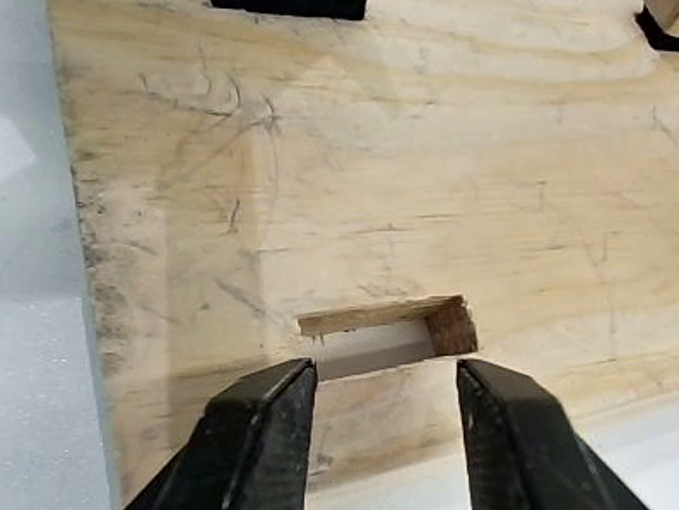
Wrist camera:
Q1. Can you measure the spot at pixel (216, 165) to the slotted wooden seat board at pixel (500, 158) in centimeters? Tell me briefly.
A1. Estimated: 7.5 centimetres.

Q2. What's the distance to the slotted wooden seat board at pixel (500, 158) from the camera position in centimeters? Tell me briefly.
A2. 14.7 centimetres, roughly.

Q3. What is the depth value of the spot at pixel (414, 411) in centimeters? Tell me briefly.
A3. Depth: 10.6 centimetres.

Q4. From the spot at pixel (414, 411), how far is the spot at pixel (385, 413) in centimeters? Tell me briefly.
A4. 0.7 centimetres

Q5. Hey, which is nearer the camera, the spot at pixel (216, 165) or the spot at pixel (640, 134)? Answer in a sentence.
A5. The spot at pixel (216, 165) is in front.

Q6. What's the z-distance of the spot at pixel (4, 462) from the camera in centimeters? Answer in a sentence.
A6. It's about 9.8 centimetres away.

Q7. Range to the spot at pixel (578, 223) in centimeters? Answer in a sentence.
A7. Its depth is about 14.3 centimetres.

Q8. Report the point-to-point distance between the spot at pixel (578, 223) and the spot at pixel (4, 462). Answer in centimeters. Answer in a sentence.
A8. I get 14.5 centimetres.

